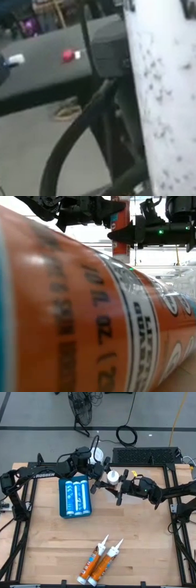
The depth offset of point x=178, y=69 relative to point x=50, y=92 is -922 millimeters.
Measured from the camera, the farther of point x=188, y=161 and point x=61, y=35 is point x=61, y=35.
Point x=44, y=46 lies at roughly 1278 millimeters from the camera.
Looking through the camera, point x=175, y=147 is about 61 millimeters away.
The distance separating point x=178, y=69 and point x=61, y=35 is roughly 1301 millimeters.
